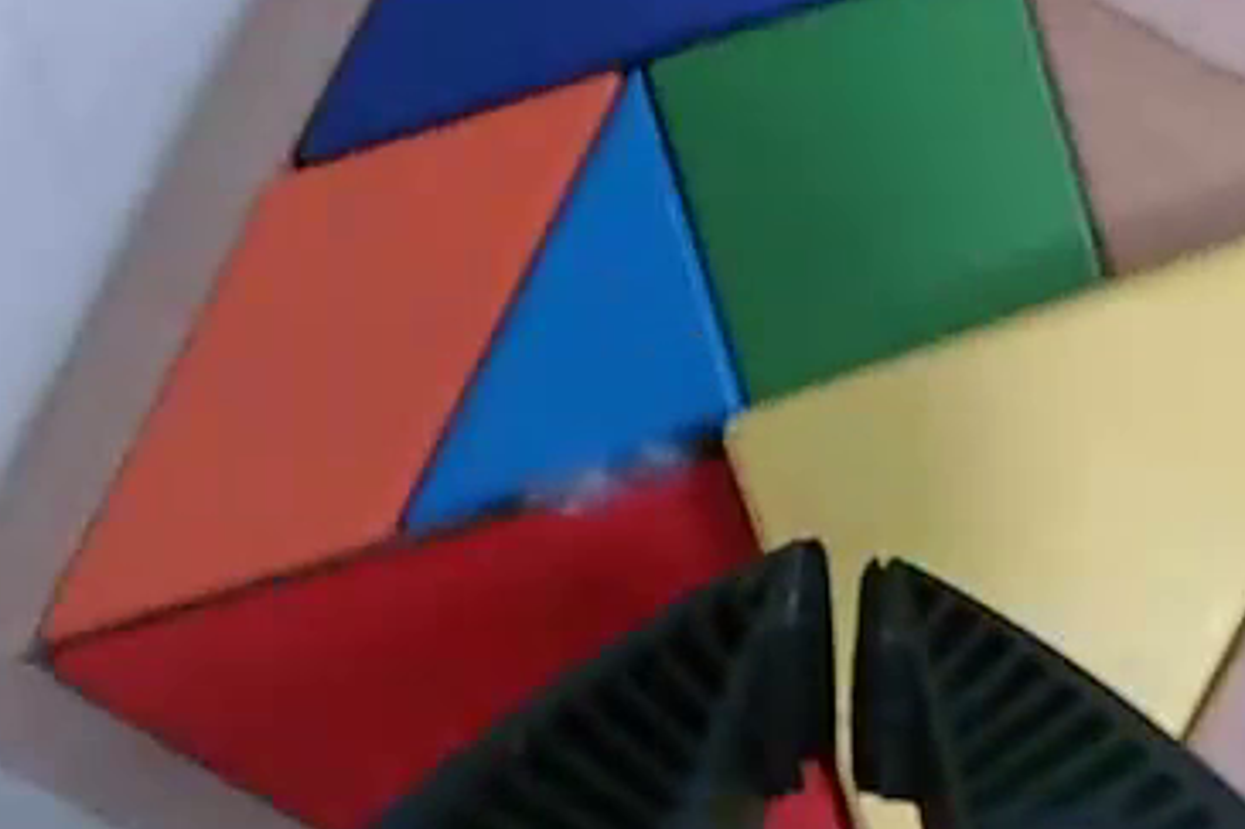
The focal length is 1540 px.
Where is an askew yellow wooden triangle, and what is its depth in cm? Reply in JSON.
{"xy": [1147, 465], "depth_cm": 14.5}
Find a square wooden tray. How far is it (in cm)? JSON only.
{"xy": [1181, 138], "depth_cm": 14.5}
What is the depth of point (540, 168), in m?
0.14
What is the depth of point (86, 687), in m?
0.15
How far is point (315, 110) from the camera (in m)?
0.15
